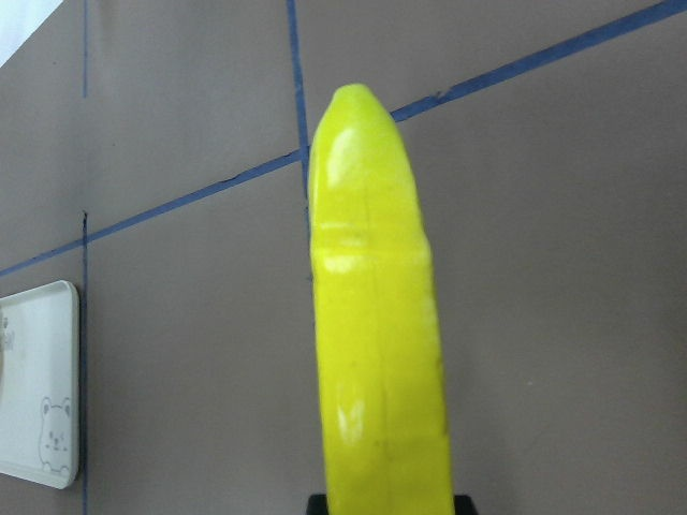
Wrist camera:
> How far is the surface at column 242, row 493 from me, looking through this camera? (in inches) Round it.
17 inches
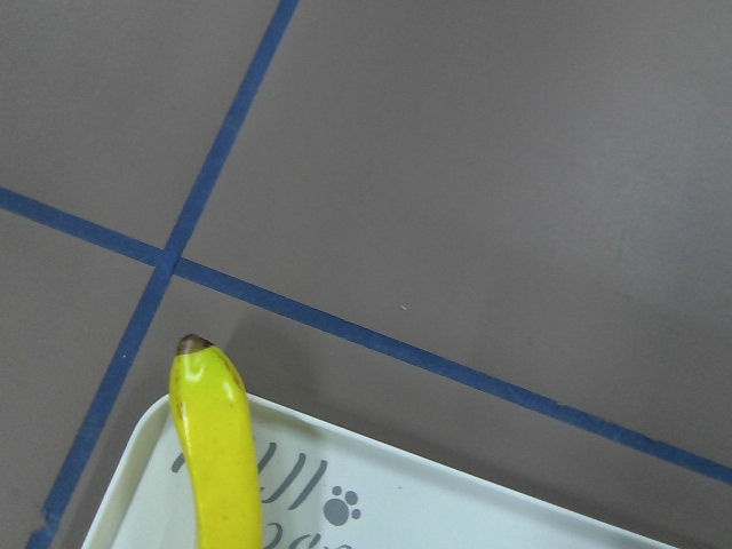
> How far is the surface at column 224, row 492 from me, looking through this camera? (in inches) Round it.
10 inches
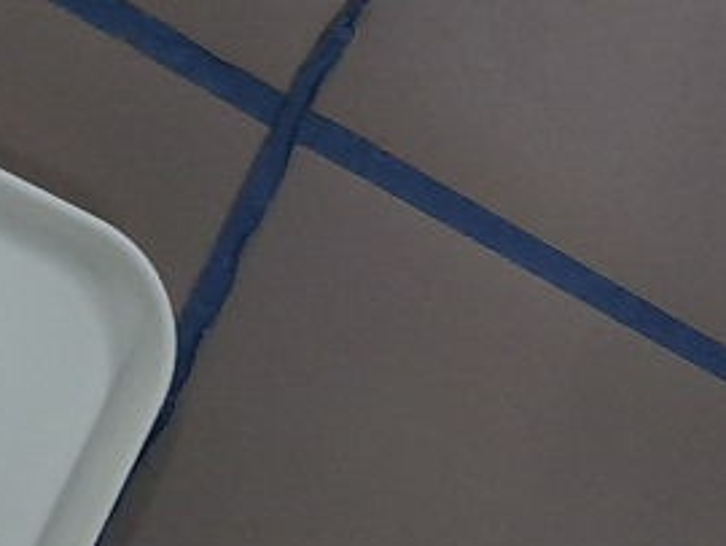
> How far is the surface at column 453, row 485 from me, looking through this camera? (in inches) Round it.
14 inches
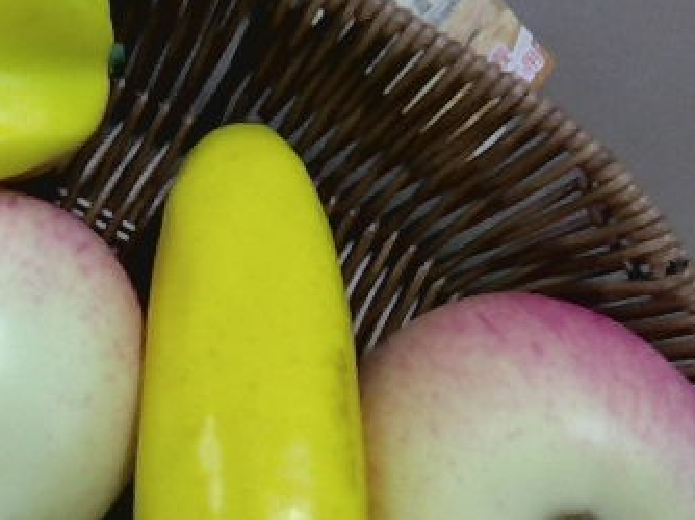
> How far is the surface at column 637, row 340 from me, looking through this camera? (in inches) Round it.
8 inches
